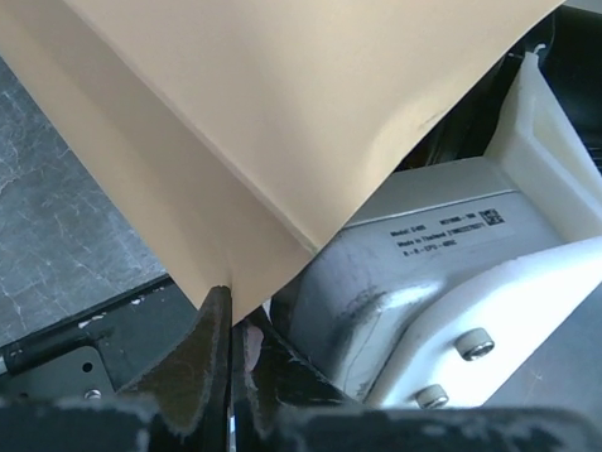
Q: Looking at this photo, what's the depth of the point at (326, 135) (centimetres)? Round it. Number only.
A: 11
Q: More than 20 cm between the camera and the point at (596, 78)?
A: No.
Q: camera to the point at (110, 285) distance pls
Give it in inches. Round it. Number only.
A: 13
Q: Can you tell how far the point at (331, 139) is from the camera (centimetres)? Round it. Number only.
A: 11
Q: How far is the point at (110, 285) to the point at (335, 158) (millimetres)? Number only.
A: 262
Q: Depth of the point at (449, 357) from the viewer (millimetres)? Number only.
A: 92
